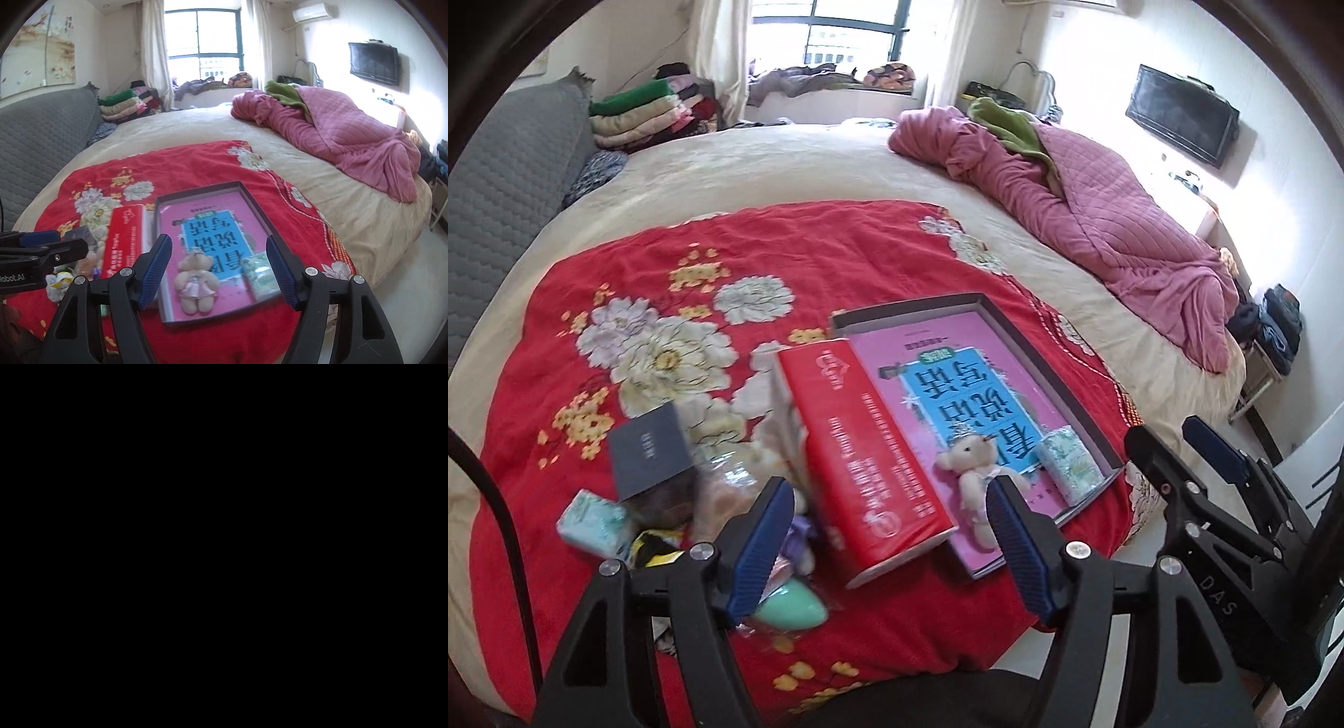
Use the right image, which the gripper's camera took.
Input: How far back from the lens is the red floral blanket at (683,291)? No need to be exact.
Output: ~0.41 m
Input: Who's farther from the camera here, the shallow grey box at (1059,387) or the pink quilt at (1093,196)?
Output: The pink quilt
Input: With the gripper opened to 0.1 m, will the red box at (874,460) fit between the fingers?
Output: Yes
